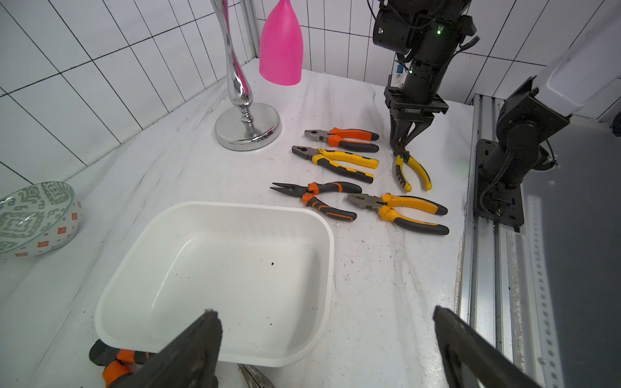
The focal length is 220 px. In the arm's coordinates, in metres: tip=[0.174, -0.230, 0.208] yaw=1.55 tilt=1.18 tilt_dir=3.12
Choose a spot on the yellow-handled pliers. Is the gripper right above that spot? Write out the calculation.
Yellow-handled pliers: pixel (385, 204)
Going straight down, the gripper lands at: (322, 364)
Offset right in the picture ≈ 0.104 m
Offset up in the picture ≈ 0.200 m
Picture right, in the arm's axes = (cos(yaw), sin(yaw)) = (cos(1.55), sin(1.55)) = (0.021, 1.000)
Picture up, in the arm's axes = (-sin(yaw), cos(yaw)) = (-1.000, 0.021)
Move = offset right × picture right + offset up × picture up = 0.104 × (0.021, 1.000) + 0.200 × (-1.000, 0.021) = (-0.198, 0.108) m
New position = tip + move = (0.174, -0.230) + (-0.198, 0.108) = (-0.024, -0.122) m
Distance to move = √((-0.198)² + 0.108²) = 0.226 m
Lined up (within 0.02 m)? 0.226 ≥ 0.02, so no
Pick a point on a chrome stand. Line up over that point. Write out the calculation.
Chrome stand: pixel (246, 131)
Going straight down, the gripper lands at: (322, 364)
Offset right in the picture ≈ -0.159 m
Offset up in the picture ≈ 0.374 m
Picture right, in the arm's axes = (cos(yaw), sin(yaw)) = (cos(1.55), sin(1.55)) = (0.021, 1.000)
Picture up, in the arm's axes = (-sin(yaw), cos(yaw)) = (-1.000, 0.021)
Move = offset right × picture right + offset up × picture up = -0.159 × (0.021, 1.000) + 0.374 × (-1.000, 0.021) = (-0.377, -0.151) m
New position = tip + move = (0.174, -0.230) + (-0.377, -0.151) = (-0.203, -0.381) m
Distance to move = √((-0.377)² + (-0.151)²) = 0.406 m
Lined up to begin with (within 0.02 m)? 0.406 ≥ 0.02, so no
